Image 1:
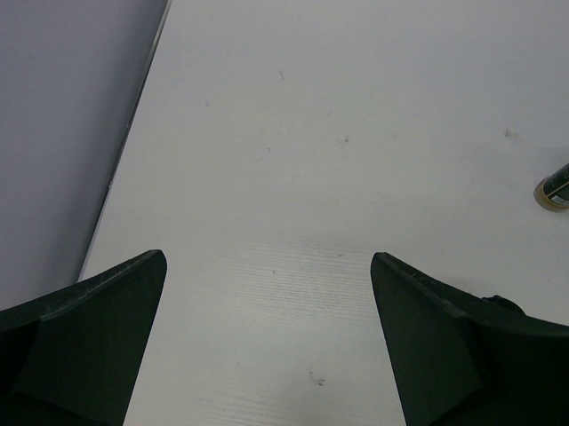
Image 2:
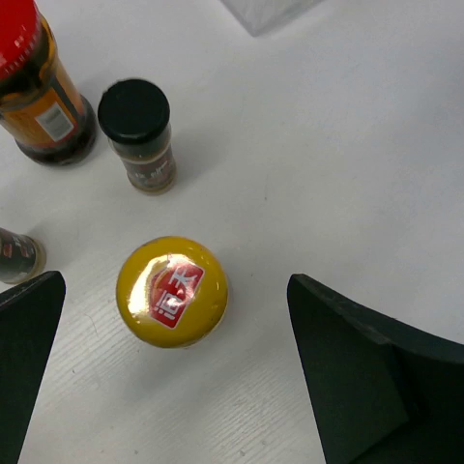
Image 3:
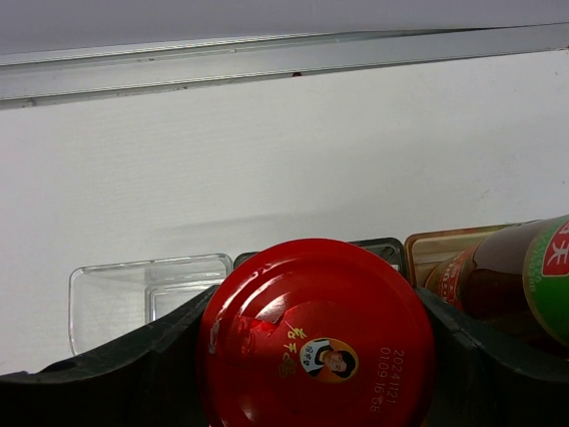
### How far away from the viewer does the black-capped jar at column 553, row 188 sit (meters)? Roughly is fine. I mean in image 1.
0.35m

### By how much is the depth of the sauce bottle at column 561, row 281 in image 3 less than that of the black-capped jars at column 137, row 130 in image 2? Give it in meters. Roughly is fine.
0.11m

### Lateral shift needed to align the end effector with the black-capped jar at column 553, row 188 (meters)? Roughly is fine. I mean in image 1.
0.28m to the right

